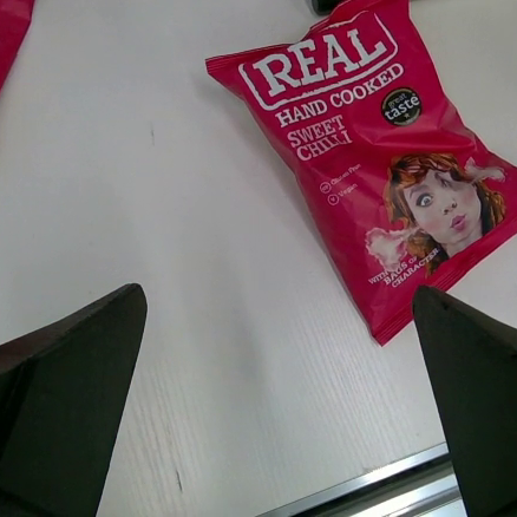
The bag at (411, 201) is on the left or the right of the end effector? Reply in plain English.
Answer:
The bag at (411, 201)? right.
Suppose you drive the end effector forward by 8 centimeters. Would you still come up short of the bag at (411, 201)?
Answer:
yep
